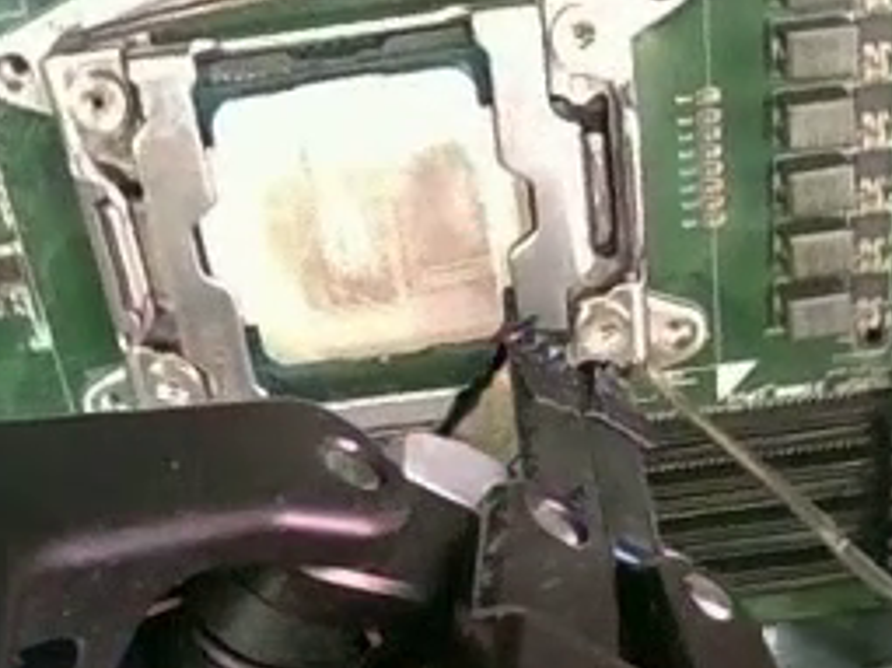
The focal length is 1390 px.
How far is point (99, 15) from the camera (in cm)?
19.5
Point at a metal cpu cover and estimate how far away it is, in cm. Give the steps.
Location: (351, 211)
Opposite edges: (91, 227), (635, 108)
Size in pixels = sqrt((635 - 91)^2 + (227 - 108)^2) = 557 px
Real size: about 8.2 cm
Depth = focal length * real size / size in pixels = 1390 * 8.2 / 557 = 20.5 cm
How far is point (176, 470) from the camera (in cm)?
10.0
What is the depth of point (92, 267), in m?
0.217
